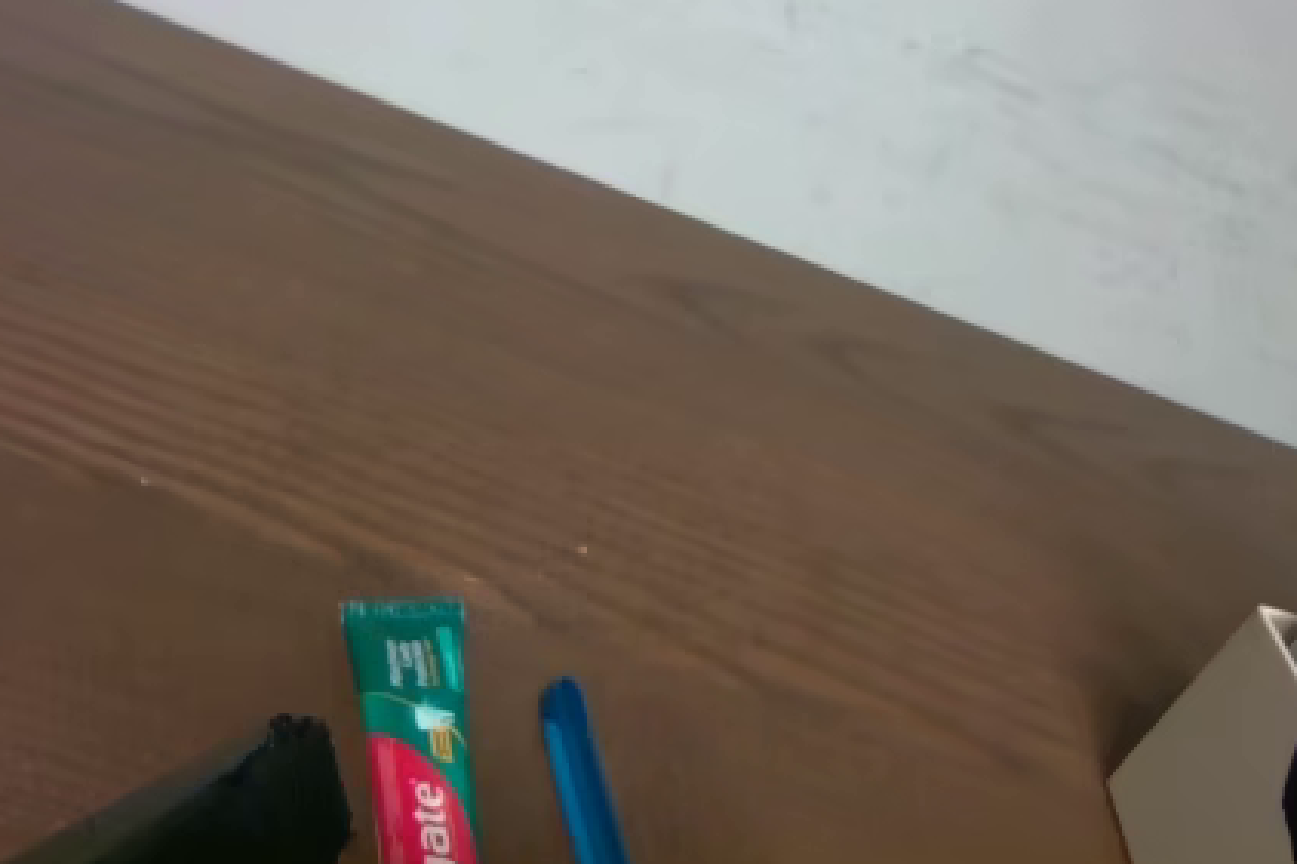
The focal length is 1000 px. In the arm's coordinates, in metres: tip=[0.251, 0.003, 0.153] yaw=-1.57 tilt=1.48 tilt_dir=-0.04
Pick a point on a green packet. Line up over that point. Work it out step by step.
Green packet: at (404, 634)
Spot straight below the gripper: below the image
Offset right in the image ≈ -0.057 m
Offset up in the image ≈ 0.134 m
Image right, in the arm's axes = (cos(yaw), sin(yaw)) = (cos(-1.57), sin(-1.57)) = (0.001, -1.000)
Image up, in the arm's axes = (-sin(yaw), cos(yaw)) = (1.000, 0.001)
Move = offset right × image right + offset up × image up = -0.057 × (0.001, -1.000) + 0.134 × (1.000, 0.001) = (0.134, 0.057) m
New position = tip + move = (0.251, 0.003) + (0.134, 0.057) = (0.385, 0.060) m
Length of the move = √(0.134² + 0.057²) = 0.146 m
Lined up to begin with (within 0.02 m)? 0.146 ≥ 0.02, so no
